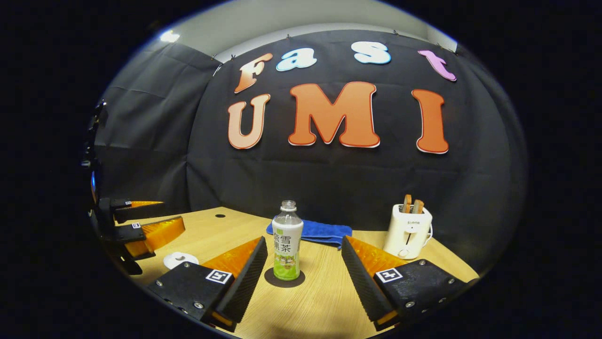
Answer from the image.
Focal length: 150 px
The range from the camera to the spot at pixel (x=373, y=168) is 46 centimetres.
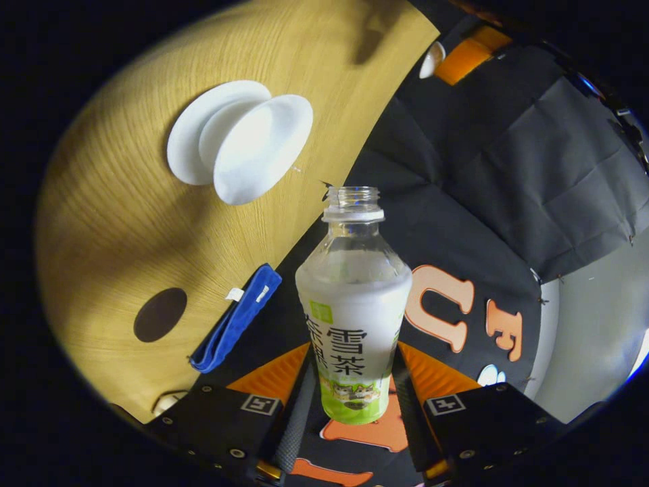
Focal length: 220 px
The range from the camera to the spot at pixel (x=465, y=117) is 58 centimetres.
